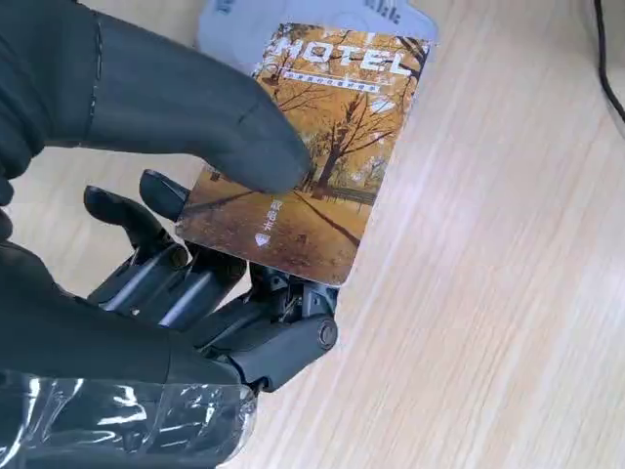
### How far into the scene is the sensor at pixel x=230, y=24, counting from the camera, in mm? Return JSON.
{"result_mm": 230}

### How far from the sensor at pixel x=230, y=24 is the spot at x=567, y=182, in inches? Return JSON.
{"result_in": 9.1}

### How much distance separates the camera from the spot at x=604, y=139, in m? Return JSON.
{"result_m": 0.287}

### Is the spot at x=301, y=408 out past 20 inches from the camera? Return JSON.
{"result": false}

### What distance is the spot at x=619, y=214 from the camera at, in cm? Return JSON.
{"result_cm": 28.7}

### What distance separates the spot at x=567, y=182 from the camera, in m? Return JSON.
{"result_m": 0.277}

